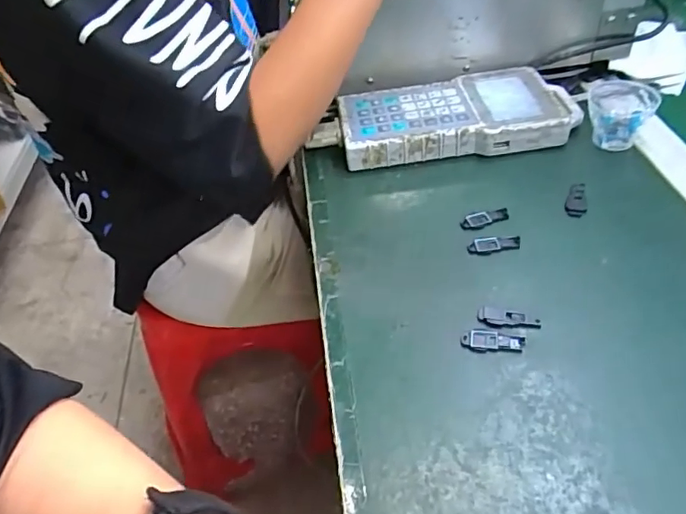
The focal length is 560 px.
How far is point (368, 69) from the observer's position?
1.855 feet

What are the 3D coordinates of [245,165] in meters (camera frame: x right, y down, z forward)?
(-0.081, -0.077, 0.463)

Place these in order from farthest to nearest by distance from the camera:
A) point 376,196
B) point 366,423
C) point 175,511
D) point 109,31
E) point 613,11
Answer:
point 613,11 > point 376,196 > point 109,31 > point 366,423 > point 175,511

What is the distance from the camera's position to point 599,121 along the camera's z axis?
0.497 metres

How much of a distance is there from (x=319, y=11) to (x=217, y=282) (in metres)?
0.355

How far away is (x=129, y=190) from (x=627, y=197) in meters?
0.531

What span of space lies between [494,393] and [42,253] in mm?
1427

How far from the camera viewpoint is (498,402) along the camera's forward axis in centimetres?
33.6

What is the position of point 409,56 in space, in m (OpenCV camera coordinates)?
(0.067, -0.203, 0.558)

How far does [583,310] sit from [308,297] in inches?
15.06

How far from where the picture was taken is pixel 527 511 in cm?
29.2

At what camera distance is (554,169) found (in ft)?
1.581

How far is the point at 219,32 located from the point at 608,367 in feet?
1.311

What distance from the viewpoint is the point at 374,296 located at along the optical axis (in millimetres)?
404

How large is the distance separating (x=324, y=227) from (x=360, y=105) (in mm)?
143

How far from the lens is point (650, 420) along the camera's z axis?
31.6cm

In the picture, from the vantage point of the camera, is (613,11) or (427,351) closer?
(427,351)

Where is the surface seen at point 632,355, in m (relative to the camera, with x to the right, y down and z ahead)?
(0.183, 0.062, 0.349)

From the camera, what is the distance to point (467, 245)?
0.428 m

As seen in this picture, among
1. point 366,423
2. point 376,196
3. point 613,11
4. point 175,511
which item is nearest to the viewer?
point 175,511

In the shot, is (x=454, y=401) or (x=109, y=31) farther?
(x=109, y=31)

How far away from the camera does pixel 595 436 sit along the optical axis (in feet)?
1.034
